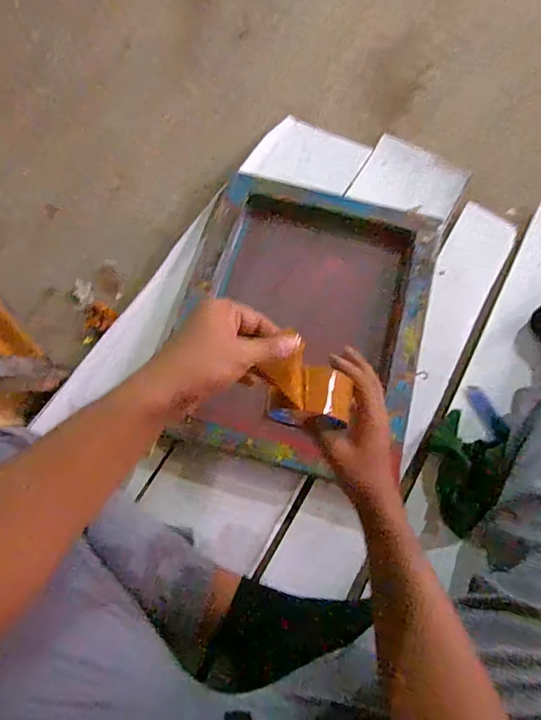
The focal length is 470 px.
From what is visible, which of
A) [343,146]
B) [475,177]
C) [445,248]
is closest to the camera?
[445,248]

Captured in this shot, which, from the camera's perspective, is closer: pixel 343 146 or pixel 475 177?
pixel 343 146

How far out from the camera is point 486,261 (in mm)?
807

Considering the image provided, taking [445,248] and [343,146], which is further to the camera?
[343,146]

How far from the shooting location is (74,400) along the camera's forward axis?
2.275 feet

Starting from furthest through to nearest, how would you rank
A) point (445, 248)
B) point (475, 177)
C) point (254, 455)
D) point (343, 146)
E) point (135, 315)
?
1. point (475, 177)
2. point (343, 146)
3. point (445, 248)
4. point (135, 315)
5. point (254, 455)

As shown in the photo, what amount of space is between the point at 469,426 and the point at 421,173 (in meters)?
0.454

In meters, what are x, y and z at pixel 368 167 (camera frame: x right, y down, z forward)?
(0.177, -0.348, 0.856)

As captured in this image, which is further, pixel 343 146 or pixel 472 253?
pixel 343 146

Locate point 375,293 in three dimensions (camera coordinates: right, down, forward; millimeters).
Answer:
(167, -107, 758)

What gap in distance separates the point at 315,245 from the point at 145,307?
29.8cm

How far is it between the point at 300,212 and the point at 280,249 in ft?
0.275

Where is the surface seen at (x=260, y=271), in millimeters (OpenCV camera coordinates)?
(-16, -145, 776)

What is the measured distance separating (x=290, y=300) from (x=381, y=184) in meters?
0.285

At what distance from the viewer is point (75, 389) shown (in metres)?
0.697

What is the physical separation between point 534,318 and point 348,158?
437 mm

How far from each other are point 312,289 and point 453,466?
0.342 meters

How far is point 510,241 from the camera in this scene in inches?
32.46

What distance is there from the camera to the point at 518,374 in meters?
0.720

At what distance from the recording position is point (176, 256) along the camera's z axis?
0.787m

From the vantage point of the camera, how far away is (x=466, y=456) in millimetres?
677

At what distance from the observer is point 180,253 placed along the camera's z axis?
2.583ft

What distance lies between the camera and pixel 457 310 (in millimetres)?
771
